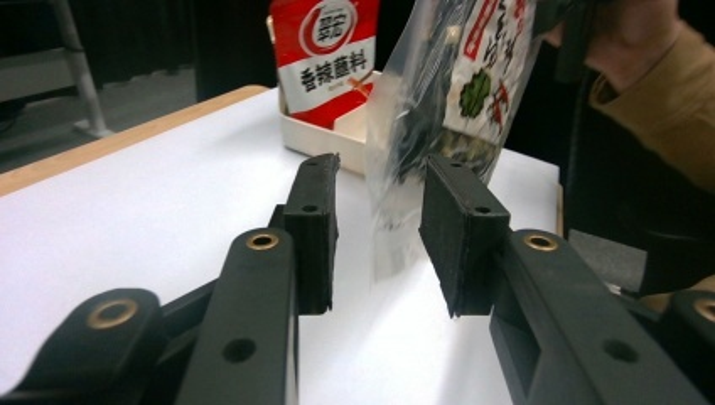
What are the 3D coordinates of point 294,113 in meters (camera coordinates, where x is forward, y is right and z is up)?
(0.453, -0.078, 0.110)

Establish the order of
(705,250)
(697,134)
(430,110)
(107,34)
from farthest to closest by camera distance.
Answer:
(107,34), (705,250), (697,134), (430,110)

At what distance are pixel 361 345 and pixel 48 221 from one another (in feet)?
1.00

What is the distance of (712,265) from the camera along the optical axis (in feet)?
1.38

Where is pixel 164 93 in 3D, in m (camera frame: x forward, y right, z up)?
(2.190, -1.161, 0.658)

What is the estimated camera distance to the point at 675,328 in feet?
0.20

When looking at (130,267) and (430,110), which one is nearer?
(430,110)

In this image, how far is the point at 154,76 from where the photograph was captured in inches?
94.16

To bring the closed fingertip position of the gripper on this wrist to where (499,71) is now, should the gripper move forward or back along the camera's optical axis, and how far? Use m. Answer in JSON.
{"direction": "forward", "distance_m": 0.104}

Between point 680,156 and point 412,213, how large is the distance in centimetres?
35.2

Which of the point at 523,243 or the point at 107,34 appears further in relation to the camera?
the point at 107,34

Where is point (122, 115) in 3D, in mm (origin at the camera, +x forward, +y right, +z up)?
(1894, -1225, 456)

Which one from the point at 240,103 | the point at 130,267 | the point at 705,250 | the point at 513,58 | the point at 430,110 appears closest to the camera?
the point at 430,110

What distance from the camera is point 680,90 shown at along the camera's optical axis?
33.1 centimetres

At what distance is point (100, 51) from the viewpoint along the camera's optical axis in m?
2.03

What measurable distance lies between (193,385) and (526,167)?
0.57 meters

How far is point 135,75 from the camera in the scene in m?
2.25

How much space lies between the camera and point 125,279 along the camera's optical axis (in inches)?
11.45

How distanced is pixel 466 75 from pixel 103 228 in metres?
0.33

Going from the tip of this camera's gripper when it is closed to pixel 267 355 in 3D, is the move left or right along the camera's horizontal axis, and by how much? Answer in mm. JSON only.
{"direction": "left", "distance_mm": 17}

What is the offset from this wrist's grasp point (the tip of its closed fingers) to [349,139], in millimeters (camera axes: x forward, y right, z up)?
(325, -13, 71)

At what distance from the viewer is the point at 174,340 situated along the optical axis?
65 millimetres

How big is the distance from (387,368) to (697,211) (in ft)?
1.55

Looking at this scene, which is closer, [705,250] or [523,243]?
[523,243]

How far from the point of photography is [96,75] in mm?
2069

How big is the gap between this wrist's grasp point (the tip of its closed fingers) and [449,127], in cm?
10.3

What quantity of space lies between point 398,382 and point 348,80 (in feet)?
1.23
